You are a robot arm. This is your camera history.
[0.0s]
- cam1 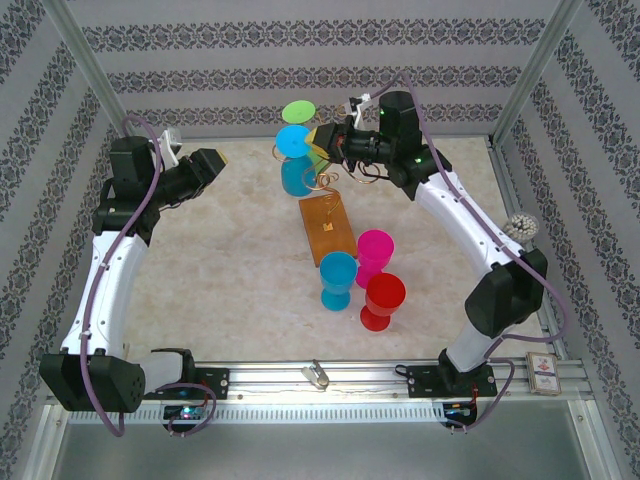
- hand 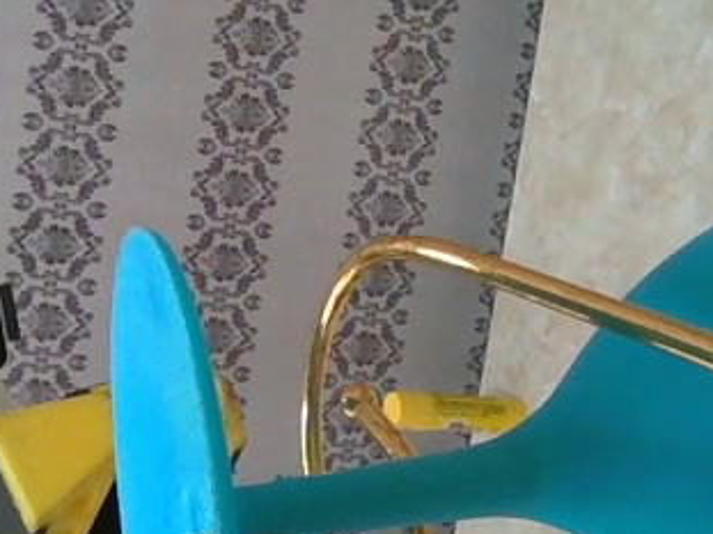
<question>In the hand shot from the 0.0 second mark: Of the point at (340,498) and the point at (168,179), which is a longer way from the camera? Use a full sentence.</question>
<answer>Of the point at (340,498) and the point at (168,179), the more remote from the camera is the point at (168,179).</answer>
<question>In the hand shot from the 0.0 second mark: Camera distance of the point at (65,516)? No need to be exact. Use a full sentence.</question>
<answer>The z-distance from the camera to the point at (65,516) is 240 mm.</answer>
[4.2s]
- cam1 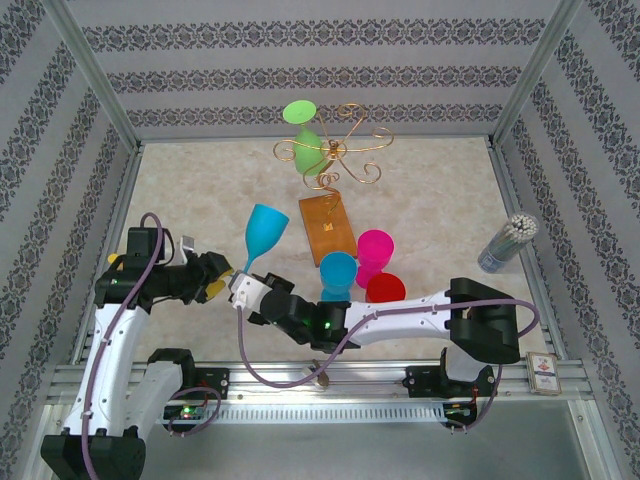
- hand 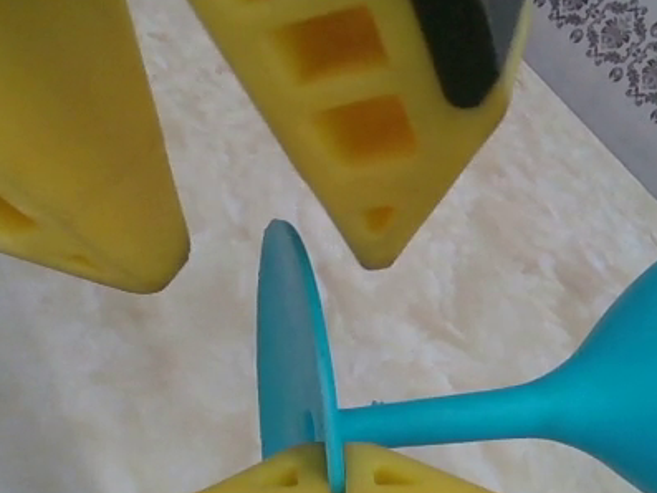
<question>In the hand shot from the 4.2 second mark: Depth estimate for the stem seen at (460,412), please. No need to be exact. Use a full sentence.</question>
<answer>The depth of the stem seen at (460,412) is 117 mm.</answer>
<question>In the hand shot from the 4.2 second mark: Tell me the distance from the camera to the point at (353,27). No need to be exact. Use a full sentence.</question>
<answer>The picture puts the point at (353,27) at a depth of 64 mm.</answer>
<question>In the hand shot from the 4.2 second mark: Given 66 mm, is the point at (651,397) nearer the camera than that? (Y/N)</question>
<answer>N</answer>
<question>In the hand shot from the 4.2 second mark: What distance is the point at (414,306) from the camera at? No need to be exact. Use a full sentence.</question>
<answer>In camera coordinates, the point at (414,306) has a depth of 387 mm.</answer>
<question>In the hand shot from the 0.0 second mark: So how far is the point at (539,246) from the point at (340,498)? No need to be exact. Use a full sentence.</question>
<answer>The Euclidean distance from the point at (539,246) to the point at (340,498) measures 588 mm.</answer>
